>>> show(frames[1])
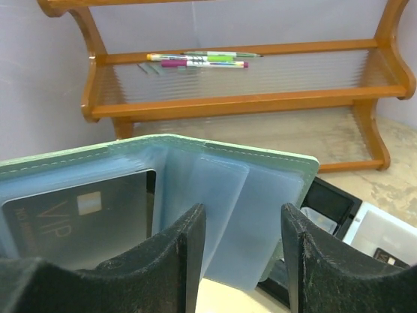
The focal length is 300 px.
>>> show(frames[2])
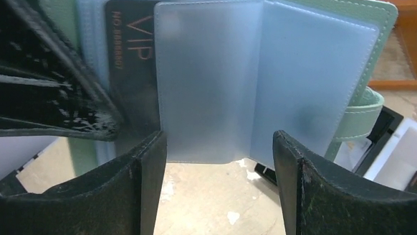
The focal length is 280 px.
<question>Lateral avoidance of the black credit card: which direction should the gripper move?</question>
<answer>right</answer>
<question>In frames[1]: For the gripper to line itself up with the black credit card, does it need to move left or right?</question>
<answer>left</answer>
